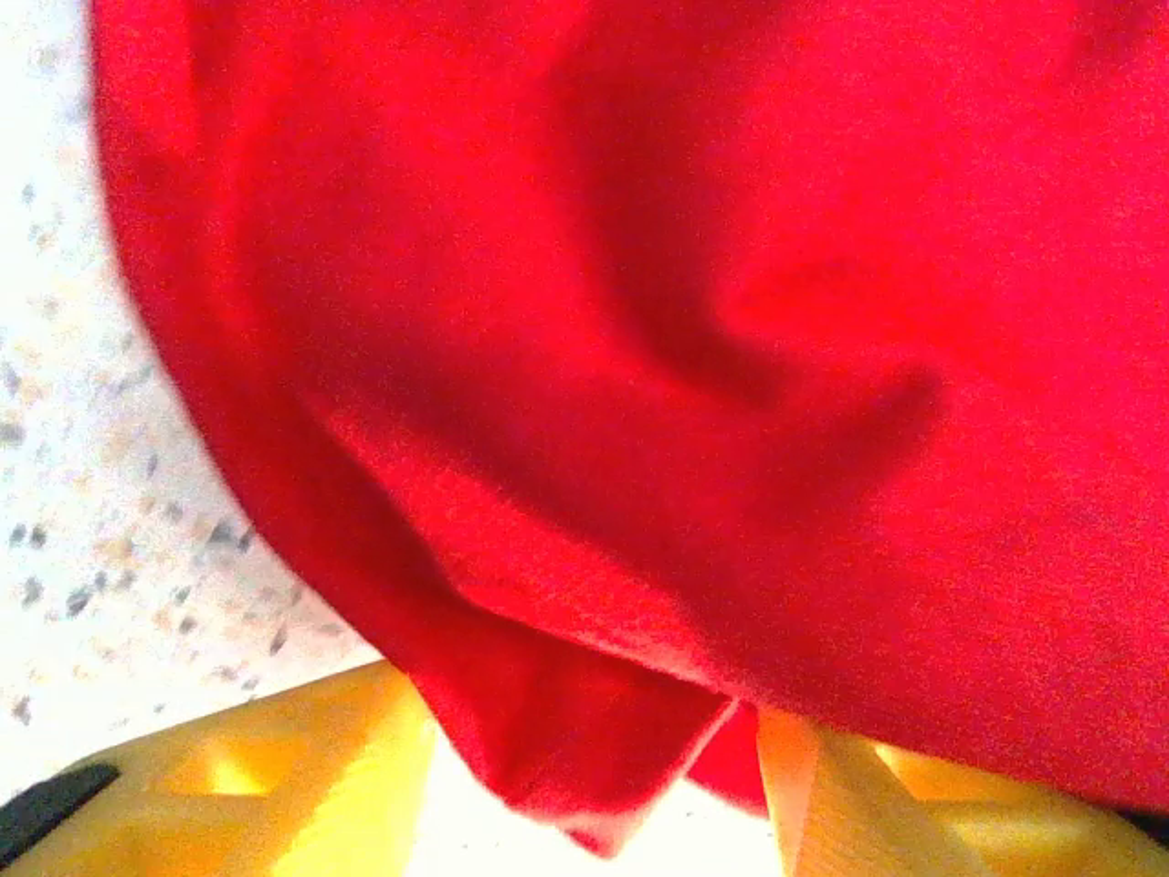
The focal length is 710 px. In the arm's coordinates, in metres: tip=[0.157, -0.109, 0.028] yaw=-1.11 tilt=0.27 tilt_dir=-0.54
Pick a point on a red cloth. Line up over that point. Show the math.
Red cloth: at (680, 360)
Going straight down, the gripper lands at: (583, 668)
Gap right in the picture ≈ 0.015 m
Gap up in the picture ≈ 0.041 m
Picture right, in the arm's axes = (cos(yaw), sin(yaw)) = (cos(-1.11), sin(-1.11)) = (0.445, -0.896)
Picture up, in the arm's axes = (-sin(yaw), cos(yaw)) = (0.896, 0.445)
Move = gap right · picture right + gap up · picture up = 0.015 · (0.445, -0.896) + 0.041 · (0.896, 0.445) = (0.043, 0.005) m
Target = tip + move = (0.157, -0.109) + (0.043, 0.005) = (0.200, -0.104) m
Distance to move = √(0.043² + 0.005²) = 0.043 m
Lined up before moving (within 0.02 m)? 0.043 ≥ 0.02, so no
